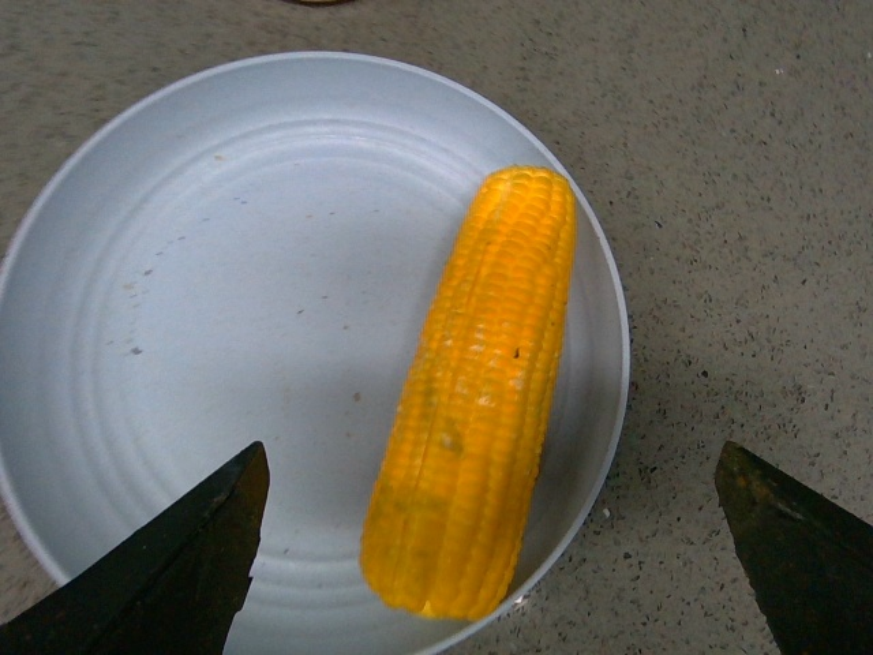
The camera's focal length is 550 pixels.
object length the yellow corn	14.9 cm
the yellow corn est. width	4.8 cm
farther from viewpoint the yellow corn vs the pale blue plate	The pale blue plate
